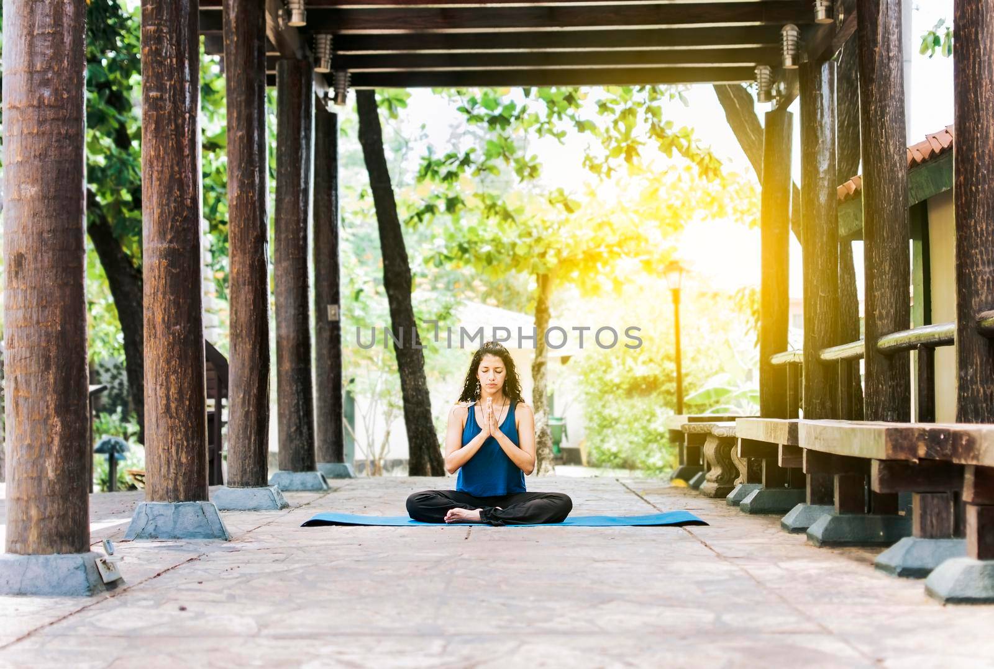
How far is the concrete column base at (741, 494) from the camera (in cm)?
771.9
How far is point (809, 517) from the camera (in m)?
6.02
